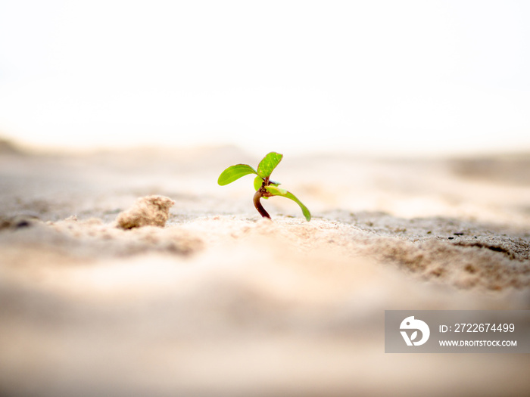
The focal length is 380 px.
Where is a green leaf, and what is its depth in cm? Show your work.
Location: (291, 196)
Edge pixels: (266, 186), (310, 214)
Span in the image = √((310 − 266)² + (214 − 186)²) = 52 px
Actual span ≈ 1.6 cm
Distance = focal length × actual span / span in the image = 380 × 1.6 / 52 = 11.7 cm
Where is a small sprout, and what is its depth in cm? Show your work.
Location: (262, 182)
Edge pixels: (232, 165), (310, 214)
Span in the image = √((310 − 232)² + (214 − 165)²) = 92 px
Actual span ≈ 2.9 cm
Distance = focal length × actual span / span in the image = 380 × 2.9 / 92 = 12.0 cm
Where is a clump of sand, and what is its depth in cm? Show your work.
Location: (146, 212)
Edge pixels: (116, 222), (174, 203)
Span in the image = √((174 − 116)² + (222 − 203)²) = 61 px
Actual span ≈ 2.0 cm
Distance = focal length × actual span / span in the image = 380 × 2.0 / 61 = 12.5 cm
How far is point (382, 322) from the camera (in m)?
0.074
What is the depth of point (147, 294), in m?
0.074
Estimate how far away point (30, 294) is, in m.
0.071
